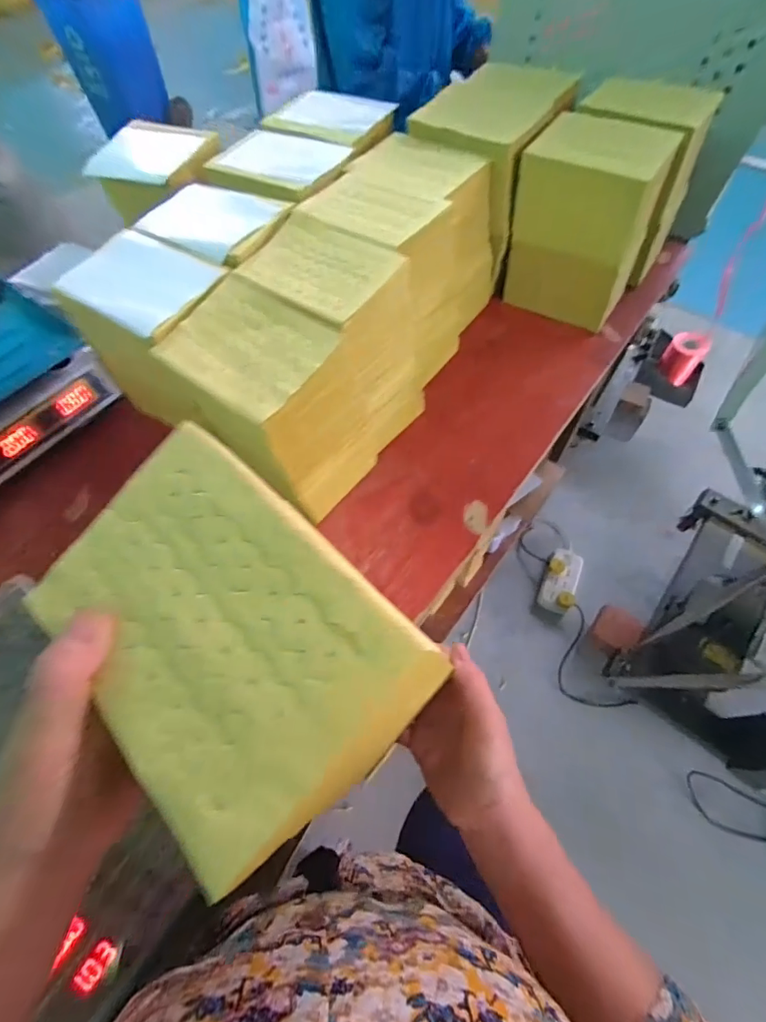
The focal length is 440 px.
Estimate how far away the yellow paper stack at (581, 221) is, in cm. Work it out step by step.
Endpoints: (613, 119), (547, 318)
Physical size ≈ 30.1 cm
Size in the image = sqrt((613 - 547)^2 + (318 - 119)^2) = 210 px
Distance from the camera = focal length * physical size / size in the image = 440 * 30.1 / 210 = 63.1 cm
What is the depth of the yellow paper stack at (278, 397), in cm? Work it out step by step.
Endpoints: (190, 311), (373, 466)
Physical size ≈ 27.4 cm
Size in the image = sqrt((373 - 190)^2 + (466 - 311)^2) = 240 px
Distance from the camera = focal length * physical size / size in the image = 440 * 27.4 / 240 = 50.2 cm
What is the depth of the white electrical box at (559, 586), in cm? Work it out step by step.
Endpoints: (569, 549), (551, 613)
Physical size ≈ 21.1 cm
Size in the image = sqrt((569 - 551)^2 + (613 - 549)^2) = 66 px
Distance from the camera = focal length * physical size / size in the image = 440 * 21.1 / 66 = 140.7 cm
